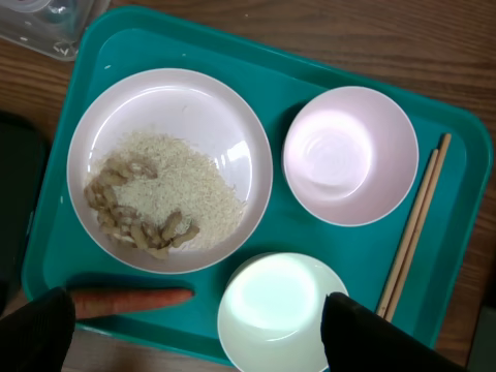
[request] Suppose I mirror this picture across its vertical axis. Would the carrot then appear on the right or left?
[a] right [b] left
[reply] [a] right
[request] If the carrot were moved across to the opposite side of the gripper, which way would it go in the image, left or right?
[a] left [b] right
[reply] [b] right
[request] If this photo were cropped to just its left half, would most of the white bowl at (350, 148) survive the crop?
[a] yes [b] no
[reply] [b] no
